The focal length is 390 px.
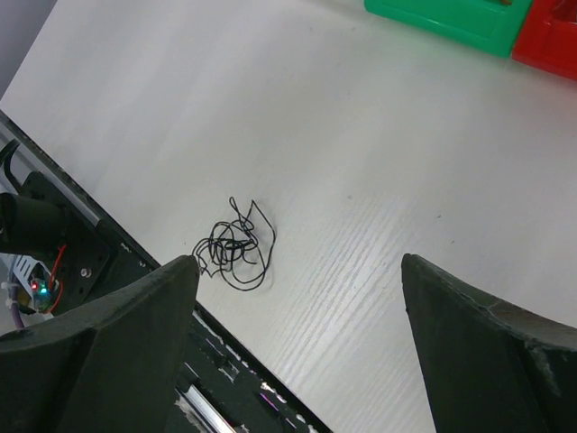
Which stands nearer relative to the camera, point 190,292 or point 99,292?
point 190,292

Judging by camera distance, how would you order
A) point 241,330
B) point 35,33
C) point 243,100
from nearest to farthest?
point 241,330
point 243,100
point 35,33

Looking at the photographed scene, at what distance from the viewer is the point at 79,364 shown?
0.072 m

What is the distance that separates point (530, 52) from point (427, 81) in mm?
75

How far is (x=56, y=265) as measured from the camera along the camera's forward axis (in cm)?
43.0

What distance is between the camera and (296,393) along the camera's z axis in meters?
0.297

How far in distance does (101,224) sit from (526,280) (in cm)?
40.8

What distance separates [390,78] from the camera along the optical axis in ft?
1.038

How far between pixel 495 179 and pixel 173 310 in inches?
9.27

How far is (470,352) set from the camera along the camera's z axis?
0.087 metres

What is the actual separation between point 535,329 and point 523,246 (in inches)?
7.97

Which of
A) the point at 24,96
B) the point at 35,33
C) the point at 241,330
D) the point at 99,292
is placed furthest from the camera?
the point at 35,33

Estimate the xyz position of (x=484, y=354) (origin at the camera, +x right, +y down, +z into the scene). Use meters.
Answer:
(0.042, 0.029, 0.081)

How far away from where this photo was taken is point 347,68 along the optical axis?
337mm

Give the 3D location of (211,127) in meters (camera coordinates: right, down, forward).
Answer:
(-0.077, -0.089, 0.392)

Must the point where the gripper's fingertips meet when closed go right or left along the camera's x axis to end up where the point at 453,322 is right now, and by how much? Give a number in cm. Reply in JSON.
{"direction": "right", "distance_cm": 3.9}

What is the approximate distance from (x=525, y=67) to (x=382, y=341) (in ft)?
0.724

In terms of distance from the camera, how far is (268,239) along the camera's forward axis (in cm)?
33.6

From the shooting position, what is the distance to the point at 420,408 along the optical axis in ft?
0.840

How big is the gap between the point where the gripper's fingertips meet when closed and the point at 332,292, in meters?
0.160

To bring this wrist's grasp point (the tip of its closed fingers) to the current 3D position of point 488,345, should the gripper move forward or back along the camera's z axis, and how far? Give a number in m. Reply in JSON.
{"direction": "back", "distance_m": 0.071}

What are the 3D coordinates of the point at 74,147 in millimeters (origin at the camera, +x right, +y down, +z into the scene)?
(-264, -85, 487)

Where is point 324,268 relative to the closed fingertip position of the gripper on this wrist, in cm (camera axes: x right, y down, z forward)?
(2.5, 2.4, 15.9)

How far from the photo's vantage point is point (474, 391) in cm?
8.5

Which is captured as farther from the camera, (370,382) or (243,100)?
(243,100)

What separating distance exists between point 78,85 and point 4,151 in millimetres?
145
